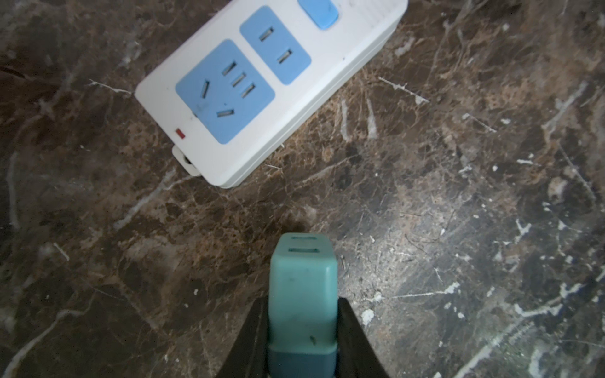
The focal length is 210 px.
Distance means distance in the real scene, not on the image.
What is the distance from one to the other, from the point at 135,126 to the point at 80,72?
0.143ft

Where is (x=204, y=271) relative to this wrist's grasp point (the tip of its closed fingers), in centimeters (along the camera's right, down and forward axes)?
(-5.7, -0.4, 3.2)

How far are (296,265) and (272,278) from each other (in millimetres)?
10

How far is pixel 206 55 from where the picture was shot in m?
0.10

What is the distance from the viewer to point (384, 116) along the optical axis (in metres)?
0.13

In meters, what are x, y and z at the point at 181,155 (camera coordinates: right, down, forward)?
(-0.068, -0.018, 0.121)

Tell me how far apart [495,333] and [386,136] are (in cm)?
13.7

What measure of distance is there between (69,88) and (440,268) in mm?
247

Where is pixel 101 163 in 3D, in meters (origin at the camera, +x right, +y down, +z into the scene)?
(-0.117, -0.014, 0.125)

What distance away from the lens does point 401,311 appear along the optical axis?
5.22 inches

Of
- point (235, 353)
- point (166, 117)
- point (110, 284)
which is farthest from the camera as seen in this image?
point (110, 284)

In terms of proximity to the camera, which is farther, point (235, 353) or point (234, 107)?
point (234, 107)

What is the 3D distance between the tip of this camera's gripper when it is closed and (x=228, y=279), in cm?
5.4

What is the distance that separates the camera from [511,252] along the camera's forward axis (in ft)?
0.45

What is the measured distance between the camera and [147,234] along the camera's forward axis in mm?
126

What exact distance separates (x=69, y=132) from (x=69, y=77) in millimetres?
30

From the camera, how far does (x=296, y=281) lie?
7.8cm

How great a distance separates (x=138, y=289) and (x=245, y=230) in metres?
0.07

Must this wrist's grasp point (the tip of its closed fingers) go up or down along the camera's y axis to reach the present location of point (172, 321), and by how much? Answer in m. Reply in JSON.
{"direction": "down", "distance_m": 0.024}

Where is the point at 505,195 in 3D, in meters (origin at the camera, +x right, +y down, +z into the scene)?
(0.133, 0.004, 0.136)

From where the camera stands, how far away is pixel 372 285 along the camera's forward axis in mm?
132

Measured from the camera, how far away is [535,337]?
0.449 ft

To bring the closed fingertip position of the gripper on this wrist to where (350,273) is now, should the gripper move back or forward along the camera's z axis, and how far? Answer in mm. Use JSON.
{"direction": "forward", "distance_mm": 36}

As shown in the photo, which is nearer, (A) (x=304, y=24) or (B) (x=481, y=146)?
(A) (x=304, y=24)

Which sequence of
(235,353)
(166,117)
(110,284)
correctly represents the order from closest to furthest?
(235,353), (166,117), (110,284)

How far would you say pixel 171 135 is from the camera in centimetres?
9.6

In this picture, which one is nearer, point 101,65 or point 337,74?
point 337,74
